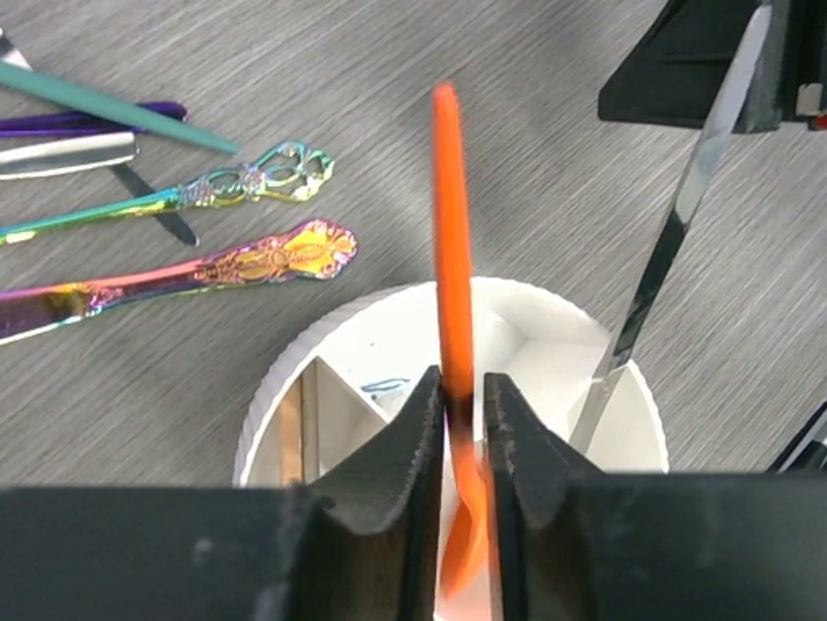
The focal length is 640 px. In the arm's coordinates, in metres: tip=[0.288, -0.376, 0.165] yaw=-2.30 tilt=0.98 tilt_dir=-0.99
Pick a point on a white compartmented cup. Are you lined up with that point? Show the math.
White compartmented cup: pixel (386, 340)
Where the gripper would land, going straight down: (363, 363)
Gap right in the image ≈ 0.010 m
Gap up in the image ≈ 0.010 m
Image right, in the arm's axes = (cos(yaw), sin(yaw)) = (cos(-2.30), sin(-2.30)) = (-0.666, -0.746)
Image up, in the arm's axes = (-sin(yaw), cos(yaw)) = (0.746, -0.666)
Move = gap right · image right + gap up · image up = 0.010 · (-0.666, -0.746) + 0.010 · (0.746, -0.666) = (0.001, -0.014) m
New position = tip + move = (0.288, -0.376) + (0.001, -0.014) = (0.289, -0.390) m
Length of the move = √(0.001² + (-0.014)²) = 0.014 m
Lined up (within 0.02 m)? 0.014 < 0.02, so yes
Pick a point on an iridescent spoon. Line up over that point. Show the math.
Iridescent spoon: pixel (316, 250)
Where the gripper would land, going straight down: (363, 363)
Gap right in the image ≈ -0.018 m
Gap up in the image ≈ 0.048 m
Image right, in the arm's axes = (cos(yaw), sin(yaw)) = (cos(-2.30), sin(-2.30)) = (-0.666, -0.746)
Image up, in the arm's axes = (-sin(yaw), cos(yaw)) = (0.746, -0.666)
Move = gap right · image right + gap up · image up = -0.018 · (-0.666, -0.746) + 0.048 · (0.746, -0.666) = (0.048, -0.019) m
New position = tip + move = (0.288, -0.376) + (0.048, -0.019) = (0.336, -0.395) m
Length of the move = √(0.048² + (-0.019)²) = 0.052 m
Lined up already (within 0.02 m)? 0.052 ≥ 0.02, so no
